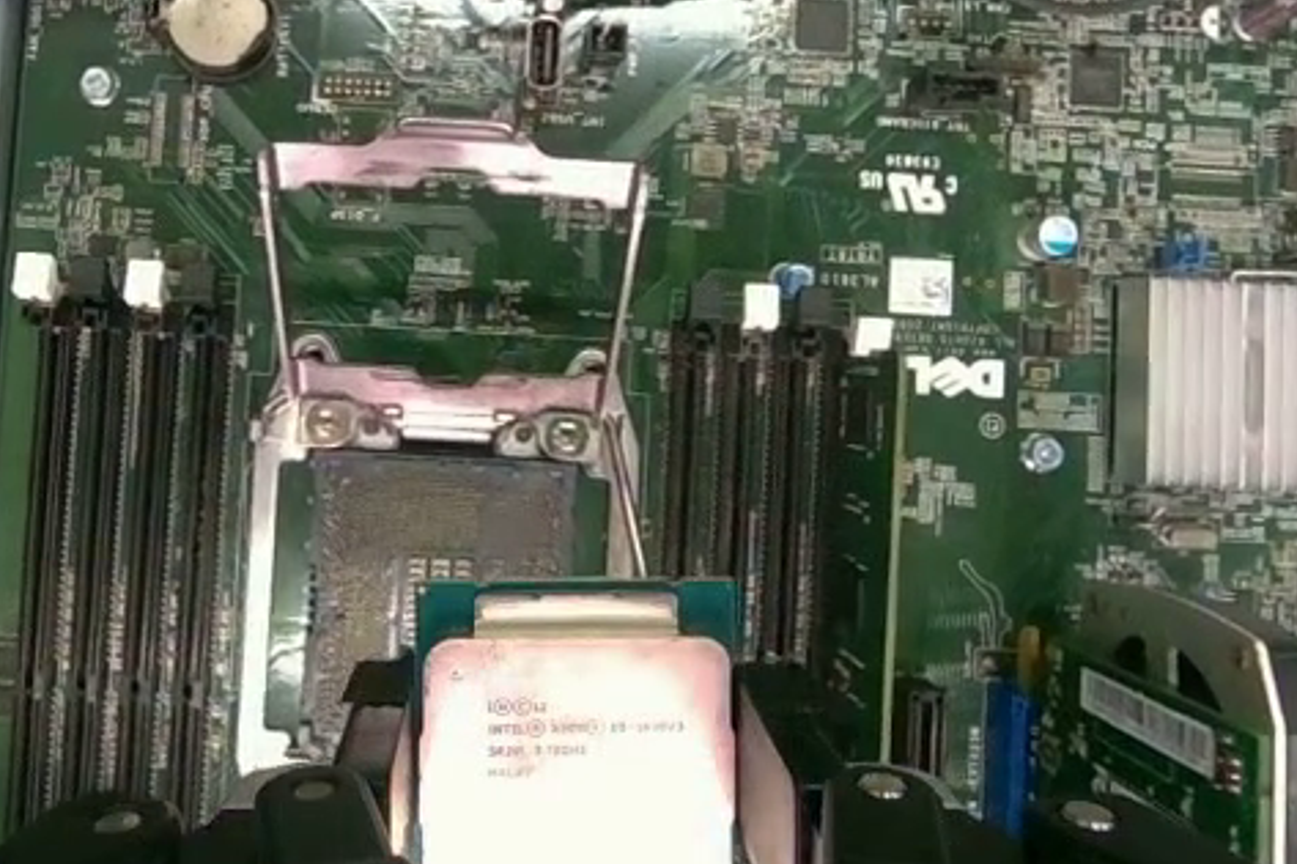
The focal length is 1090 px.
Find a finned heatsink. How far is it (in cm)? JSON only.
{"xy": [1235, 368], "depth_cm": 21.4}
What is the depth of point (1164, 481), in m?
0.211
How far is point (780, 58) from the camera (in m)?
0.224
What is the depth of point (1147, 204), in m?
0.225
